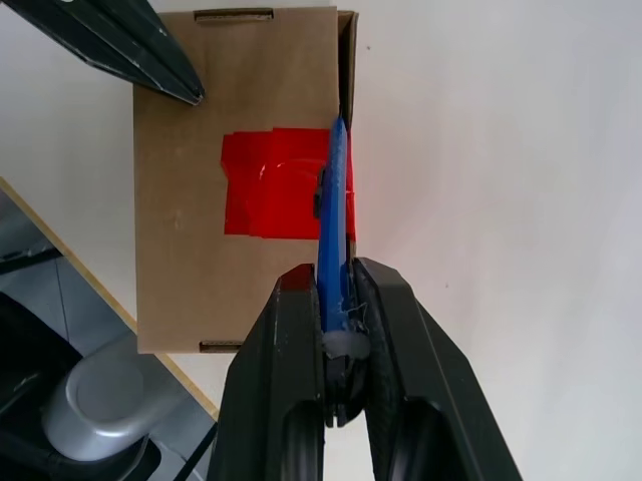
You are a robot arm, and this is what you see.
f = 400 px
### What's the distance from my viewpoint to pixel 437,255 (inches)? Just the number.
8.5

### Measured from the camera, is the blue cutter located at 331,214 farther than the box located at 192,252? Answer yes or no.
No.

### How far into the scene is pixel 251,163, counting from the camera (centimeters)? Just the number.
14.2

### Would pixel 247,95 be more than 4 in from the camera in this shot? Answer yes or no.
Yes.

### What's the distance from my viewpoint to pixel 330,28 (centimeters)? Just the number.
13.9

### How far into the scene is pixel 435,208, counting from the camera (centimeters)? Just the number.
21.6

